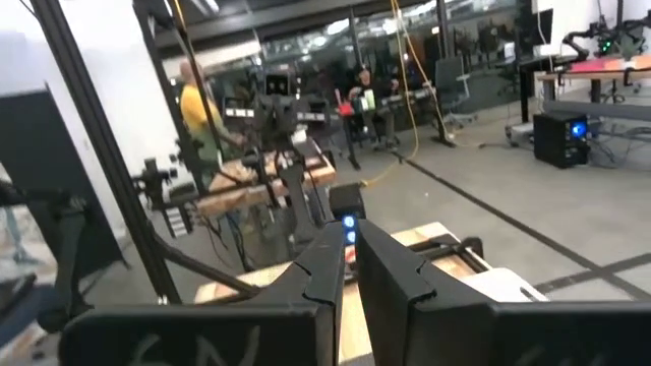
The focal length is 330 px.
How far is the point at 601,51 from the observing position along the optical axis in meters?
3.130

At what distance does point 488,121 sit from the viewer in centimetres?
513.9

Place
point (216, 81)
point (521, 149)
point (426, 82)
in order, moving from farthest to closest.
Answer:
1. point (426, 82)
2. point (216, 81)
3. point (521, 149)

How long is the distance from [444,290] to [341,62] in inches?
187.36

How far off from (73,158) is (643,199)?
457.1cm

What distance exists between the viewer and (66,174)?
110.94 inches

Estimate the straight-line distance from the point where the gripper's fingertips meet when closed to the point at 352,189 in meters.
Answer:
2.399

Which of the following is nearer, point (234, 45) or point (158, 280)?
point (158, 280)

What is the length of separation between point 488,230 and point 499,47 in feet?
10.649

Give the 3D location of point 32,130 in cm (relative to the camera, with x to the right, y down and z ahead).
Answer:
(-232.1, -39.7, 260.8)

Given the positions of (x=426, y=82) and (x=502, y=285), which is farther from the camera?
(x=426, y=82)

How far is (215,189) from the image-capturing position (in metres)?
1.923

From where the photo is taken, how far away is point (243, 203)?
178.4 centimetres

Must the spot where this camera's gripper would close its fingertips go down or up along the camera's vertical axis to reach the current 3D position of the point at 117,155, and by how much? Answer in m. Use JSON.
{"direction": "up", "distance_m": 0.070}

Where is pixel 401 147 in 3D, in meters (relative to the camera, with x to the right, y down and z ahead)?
(1.185, -0.497, 5.032)

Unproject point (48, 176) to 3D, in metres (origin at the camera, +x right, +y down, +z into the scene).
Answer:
(-2.276, -0.034, 2.708)

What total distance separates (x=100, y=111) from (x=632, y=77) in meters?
3.386

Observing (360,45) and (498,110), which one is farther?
(498,110)

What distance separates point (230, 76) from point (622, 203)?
4.246 m

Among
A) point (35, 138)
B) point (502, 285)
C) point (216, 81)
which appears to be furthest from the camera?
point (216, 81)

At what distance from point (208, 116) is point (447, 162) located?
285.5cm

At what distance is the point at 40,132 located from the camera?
8.699ft

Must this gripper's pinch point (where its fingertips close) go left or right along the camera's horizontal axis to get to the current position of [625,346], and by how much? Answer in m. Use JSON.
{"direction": "right", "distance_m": 0.022}

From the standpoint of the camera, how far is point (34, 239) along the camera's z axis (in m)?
2.516

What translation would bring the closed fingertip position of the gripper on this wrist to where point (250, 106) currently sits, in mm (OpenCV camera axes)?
(-128, -139, 428)

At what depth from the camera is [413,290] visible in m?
0.063

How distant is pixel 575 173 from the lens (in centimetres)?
305.2
